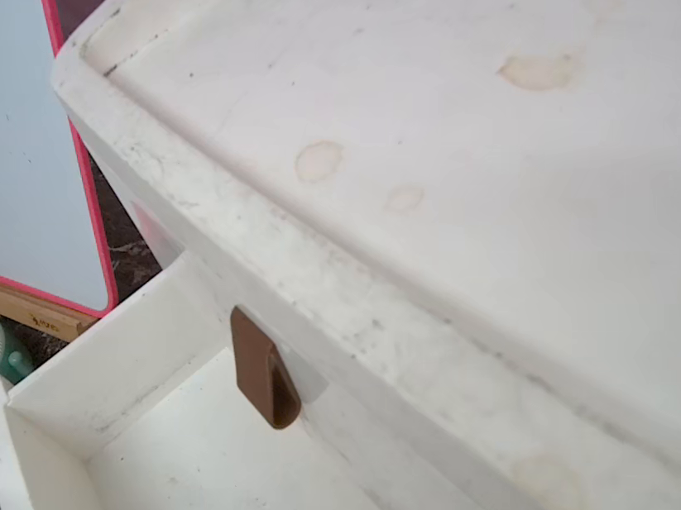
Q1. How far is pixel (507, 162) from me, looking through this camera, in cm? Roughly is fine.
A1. 14 cm.

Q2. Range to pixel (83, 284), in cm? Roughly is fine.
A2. 40 cm.

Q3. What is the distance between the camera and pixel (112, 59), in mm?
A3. 218 mm.

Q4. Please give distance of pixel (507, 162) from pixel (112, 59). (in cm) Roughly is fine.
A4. 16 cm.

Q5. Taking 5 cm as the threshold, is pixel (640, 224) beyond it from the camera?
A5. Yes.

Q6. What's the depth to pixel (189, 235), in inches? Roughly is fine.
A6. 6 in.

